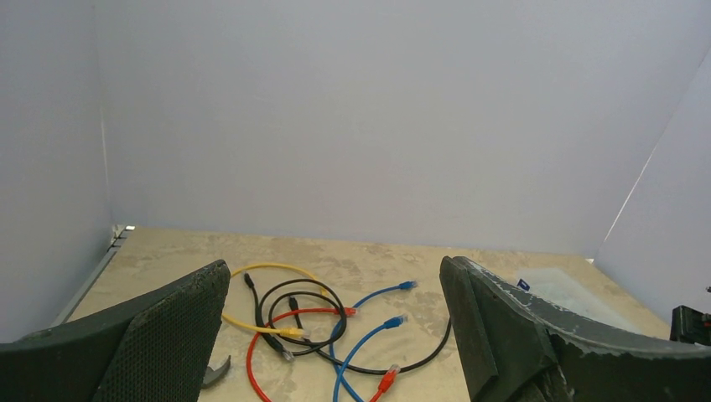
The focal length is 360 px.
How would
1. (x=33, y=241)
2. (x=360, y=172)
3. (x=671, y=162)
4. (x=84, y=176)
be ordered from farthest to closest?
(x=671, y=162) > (x=360, y=172) > (x=84, y=176) > (x=33, y=241)

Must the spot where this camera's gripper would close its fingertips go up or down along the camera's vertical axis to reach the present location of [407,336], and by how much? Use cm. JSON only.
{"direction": "down", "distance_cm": 19.2}

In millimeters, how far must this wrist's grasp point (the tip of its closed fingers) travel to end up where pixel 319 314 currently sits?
477

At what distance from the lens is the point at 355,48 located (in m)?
0.65

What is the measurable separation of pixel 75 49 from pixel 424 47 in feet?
1.86

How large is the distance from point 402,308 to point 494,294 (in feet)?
1.88

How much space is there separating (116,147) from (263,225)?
30.8 centimetres

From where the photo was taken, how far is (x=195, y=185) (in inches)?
28.11

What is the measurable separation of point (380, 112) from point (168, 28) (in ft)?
1.29

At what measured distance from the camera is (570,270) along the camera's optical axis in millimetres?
898

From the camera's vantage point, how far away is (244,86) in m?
0.65

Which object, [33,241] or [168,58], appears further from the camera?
[168,58]

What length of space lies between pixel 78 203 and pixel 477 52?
0.75 m

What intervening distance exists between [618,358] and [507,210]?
877mm

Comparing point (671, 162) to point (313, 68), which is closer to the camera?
point (313, 68)

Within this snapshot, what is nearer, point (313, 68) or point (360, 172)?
point (313, 68)

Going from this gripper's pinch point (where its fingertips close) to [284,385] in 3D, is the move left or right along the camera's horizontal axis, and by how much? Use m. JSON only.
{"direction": "left", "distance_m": 0.091}

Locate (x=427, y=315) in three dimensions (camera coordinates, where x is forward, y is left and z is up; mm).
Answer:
(644, -118, -199)

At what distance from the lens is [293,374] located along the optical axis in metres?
0.48

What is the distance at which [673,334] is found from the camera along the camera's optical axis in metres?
0.52

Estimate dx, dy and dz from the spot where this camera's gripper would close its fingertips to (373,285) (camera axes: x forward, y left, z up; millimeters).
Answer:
(544, -32, -131)

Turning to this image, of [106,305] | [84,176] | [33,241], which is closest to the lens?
[33,241]

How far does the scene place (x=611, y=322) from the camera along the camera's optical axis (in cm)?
66.4

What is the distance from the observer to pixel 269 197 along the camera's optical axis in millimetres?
752

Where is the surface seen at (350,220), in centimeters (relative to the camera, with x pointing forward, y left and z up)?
(81.0, 2.3, -3.7)

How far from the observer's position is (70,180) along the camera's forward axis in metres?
0.55

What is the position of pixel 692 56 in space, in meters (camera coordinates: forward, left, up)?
(0.776, -0.721, 0.321)
